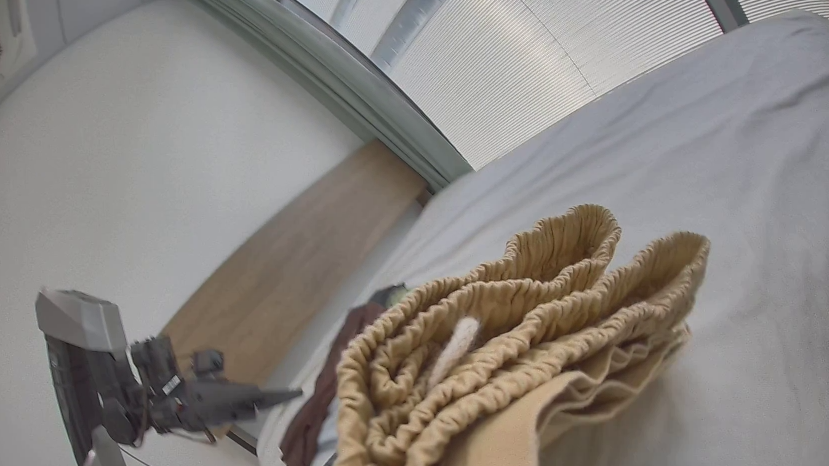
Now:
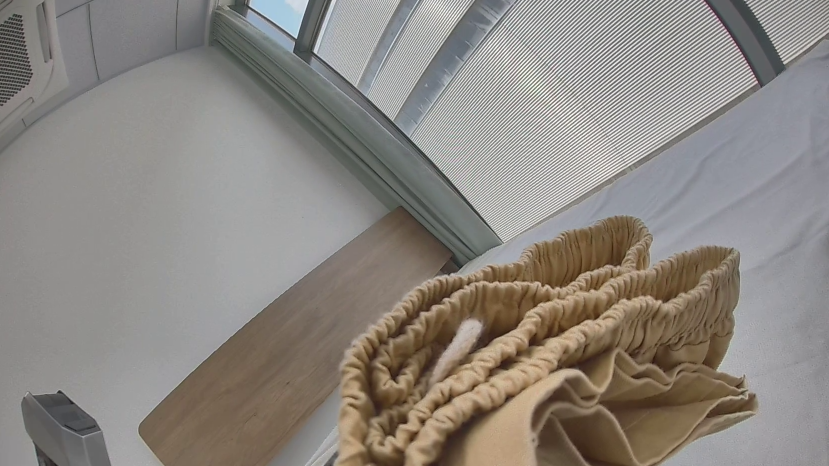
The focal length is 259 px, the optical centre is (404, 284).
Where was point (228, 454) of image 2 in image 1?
[227, 374]
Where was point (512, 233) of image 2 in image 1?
[482, 162]
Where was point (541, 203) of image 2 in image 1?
[511, 133]
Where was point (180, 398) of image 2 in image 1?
[176, 327]
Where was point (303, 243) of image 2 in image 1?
[283, 175]
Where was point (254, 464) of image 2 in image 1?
[251, 381]
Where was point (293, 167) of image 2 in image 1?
[270, 104]
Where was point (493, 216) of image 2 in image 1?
[465, 146]
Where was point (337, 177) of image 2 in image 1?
[313, 113]
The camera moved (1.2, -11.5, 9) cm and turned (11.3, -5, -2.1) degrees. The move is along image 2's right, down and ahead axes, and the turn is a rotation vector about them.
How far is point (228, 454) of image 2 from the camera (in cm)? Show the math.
Match in image 1: (227, 374)
Lens distortion: too large to triangulate
Depth by eye ≈ 64.6 cm
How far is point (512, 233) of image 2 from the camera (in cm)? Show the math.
Match in image 1: (482, 162)
Lens distortion: too large to triangulate
Depth by eye ≈ 121.2 cm
